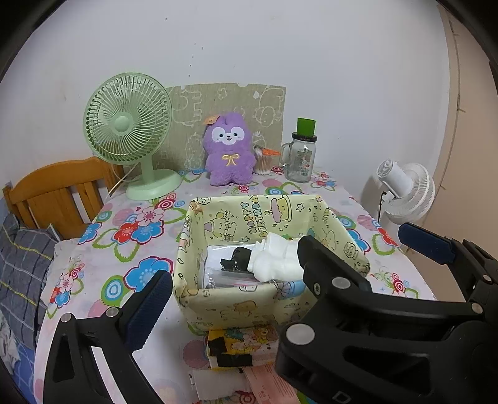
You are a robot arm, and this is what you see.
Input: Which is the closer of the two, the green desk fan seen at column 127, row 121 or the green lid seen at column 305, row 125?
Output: the green desk fan
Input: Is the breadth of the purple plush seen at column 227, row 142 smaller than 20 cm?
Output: yep
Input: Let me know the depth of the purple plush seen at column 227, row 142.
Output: 48.1 cm
